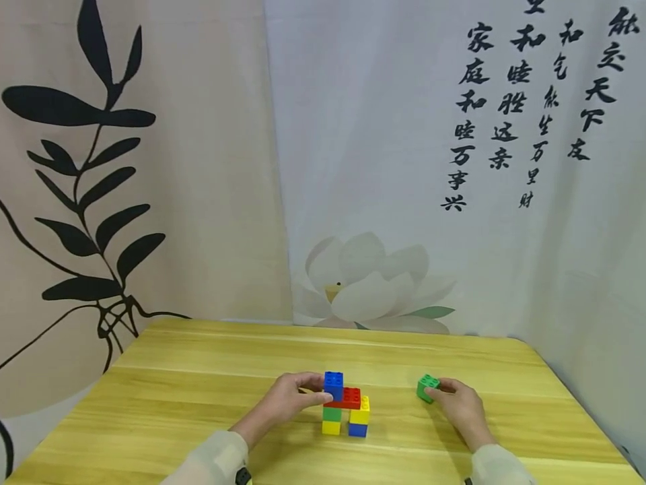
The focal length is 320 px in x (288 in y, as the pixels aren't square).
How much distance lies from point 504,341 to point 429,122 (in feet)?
2.040

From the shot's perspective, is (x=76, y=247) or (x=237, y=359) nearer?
(x=76, y=247)

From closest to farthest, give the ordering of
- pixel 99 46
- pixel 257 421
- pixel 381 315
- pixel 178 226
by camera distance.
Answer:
1. pixel 257 421
2. pixel 99 46
3. pixel 178 226
4. pixel 381 315

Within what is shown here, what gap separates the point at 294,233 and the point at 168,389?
0.439 metres

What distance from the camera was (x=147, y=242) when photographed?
74.1cm

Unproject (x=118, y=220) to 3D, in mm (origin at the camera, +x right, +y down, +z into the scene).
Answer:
(-440, -54, 679)

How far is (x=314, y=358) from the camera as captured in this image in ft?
2.484

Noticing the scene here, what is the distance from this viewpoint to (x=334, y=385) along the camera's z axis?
20.72 inches

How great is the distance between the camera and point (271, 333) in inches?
32.38

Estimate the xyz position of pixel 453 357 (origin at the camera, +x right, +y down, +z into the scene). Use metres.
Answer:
(0.302, 0.295, 0.755)

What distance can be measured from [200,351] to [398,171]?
2.073ft

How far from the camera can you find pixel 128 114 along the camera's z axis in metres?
0.602

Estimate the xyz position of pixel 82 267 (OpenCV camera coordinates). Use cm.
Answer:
(-45.4, 5.2, 59.1)

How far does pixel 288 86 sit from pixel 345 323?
625 millimetres

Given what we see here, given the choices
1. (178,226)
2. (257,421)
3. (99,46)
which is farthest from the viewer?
(178,226)

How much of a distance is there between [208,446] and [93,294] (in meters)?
0.430

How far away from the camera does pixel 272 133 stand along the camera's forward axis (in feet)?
2.002

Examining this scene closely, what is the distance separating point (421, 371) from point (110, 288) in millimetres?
705

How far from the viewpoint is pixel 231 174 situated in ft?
2.157

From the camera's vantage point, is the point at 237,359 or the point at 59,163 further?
the point at 237,359

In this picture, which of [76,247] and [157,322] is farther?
[157,322]

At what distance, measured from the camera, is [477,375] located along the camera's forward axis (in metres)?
0.698

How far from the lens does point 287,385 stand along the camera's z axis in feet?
1.704
